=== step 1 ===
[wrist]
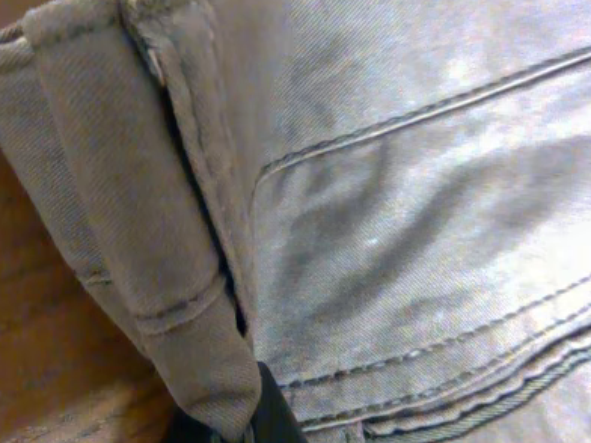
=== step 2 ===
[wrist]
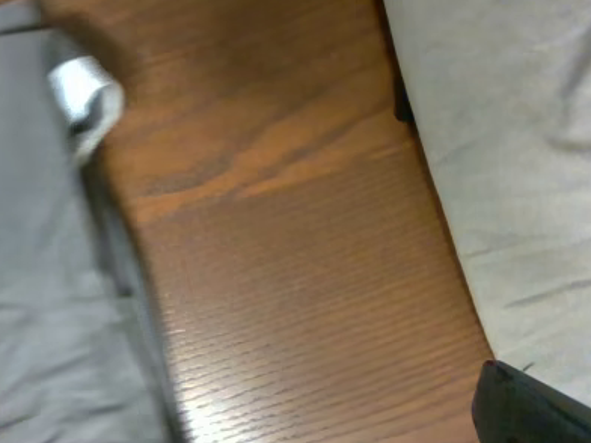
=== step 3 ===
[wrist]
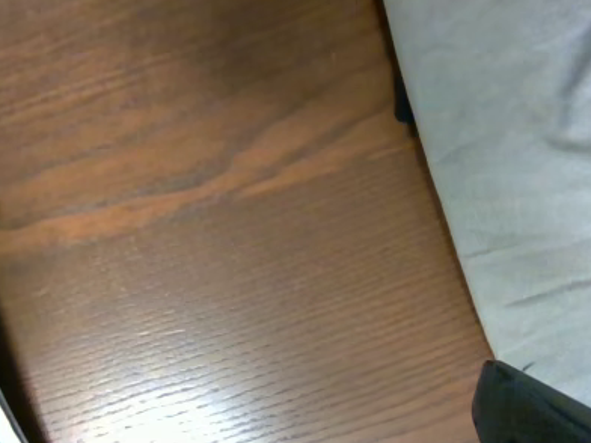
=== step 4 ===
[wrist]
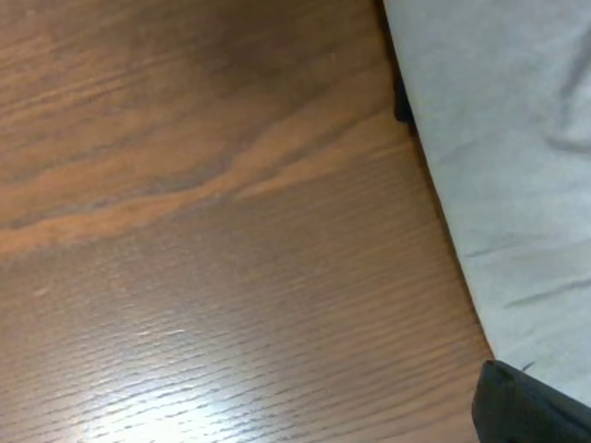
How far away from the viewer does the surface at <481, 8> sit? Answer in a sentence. Its depth is about 250 mm.
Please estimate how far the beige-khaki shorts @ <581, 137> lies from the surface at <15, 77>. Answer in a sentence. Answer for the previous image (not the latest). It comes to 289 mm.
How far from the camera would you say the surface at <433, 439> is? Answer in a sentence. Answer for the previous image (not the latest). The surface at <433, 439> sits about 279 mm away.
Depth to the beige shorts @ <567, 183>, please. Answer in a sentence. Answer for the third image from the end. The camera is 250 mm from the beige shorts @ <567, 183>.
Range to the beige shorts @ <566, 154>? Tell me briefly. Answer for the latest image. 248 mm or so.
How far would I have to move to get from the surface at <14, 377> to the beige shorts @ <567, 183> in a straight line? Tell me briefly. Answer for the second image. approx 302 mm
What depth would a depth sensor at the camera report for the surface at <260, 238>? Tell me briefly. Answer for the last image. Close to 269 mm.
